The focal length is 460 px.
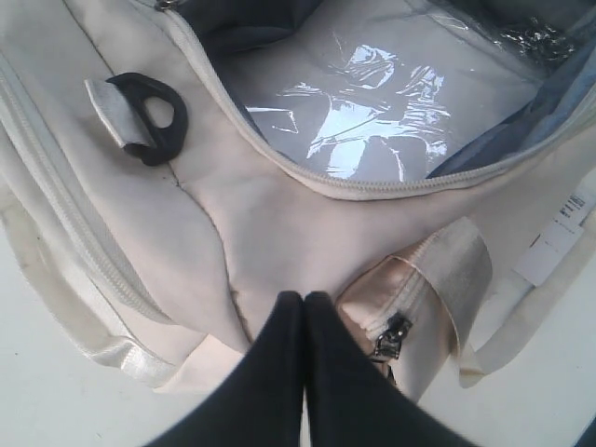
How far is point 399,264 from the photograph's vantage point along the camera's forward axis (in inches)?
7.41

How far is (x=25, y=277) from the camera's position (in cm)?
30.5

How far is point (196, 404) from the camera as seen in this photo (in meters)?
0.296

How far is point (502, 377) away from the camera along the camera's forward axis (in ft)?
1.025

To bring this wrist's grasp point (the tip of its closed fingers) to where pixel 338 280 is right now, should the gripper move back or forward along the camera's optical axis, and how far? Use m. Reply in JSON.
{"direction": "forward", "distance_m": 0.056}

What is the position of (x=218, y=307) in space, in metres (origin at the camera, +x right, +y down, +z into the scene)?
(-0.028, 0.038, 0.167)

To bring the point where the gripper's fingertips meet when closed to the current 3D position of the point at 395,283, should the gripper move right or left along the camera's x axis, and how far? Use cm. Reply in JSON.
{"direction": "right", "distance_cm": 3.8}

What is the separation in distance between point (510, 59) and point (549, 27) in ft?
0.143

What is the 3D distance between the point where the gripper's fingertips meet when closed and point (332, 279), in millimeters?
57

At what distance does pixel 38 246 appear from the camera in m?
0.302

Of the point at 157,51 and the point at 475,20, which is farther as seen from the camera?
the point at 475,20

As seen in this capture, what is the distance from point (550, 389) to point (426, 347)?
176 mm

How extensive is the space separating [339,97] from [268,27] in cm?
7.3

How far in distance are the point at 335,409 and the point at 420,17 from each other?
374 mm

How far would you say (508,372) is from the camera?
1.031ft

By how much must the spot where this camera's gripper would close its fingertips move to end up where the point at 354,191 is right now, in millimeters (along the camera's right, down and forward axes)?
(20, -36, 54)

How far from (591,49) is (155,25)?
0.221 meters

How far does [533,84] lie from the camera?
352 mm

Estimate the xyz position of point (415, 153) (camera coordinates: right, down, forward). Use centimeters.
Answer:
(8.4, -3.5, 32.5)

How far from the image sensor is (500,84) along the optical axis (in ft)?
1.156

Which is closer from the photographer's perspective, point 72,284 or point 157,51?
point 157,51

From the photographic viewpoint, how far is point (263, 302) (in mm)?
168

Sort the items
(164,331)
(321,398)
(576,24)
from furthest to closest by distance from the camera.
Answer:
(576,24)
(164,331)
(321,398)

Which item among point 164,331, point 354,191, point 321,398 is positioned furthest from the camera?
point 164,331

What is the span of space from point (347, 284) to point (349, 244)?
0.016 meters

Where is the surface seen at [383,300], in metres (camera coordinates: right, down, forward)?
(0.034, 0.039, 0.182)
